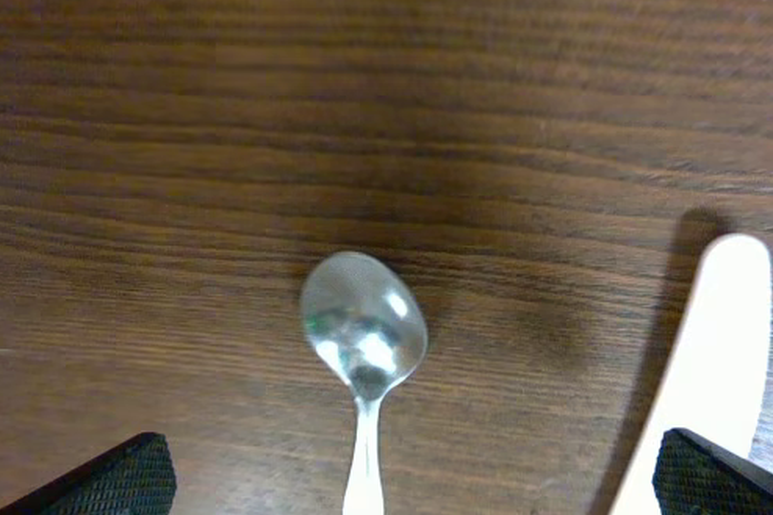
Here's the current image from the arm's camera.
**Question:** Side offset from my fingertips to the metal spoon at 365,326? Measure in metres. Use signs: + is right.
**Answer:** -0.010

**Question:** How far ahead of the fingertips is the metal spoon at 365,326, measured along the gripper's pointing direction? Measure in metres.
**Answer:** 0.023

**Question:** by how far is the metal spoon at 365,326 above or below the gripper axis in the wrist cam image
Measure in metres. Count down as positive.
**Answer:** -0.015

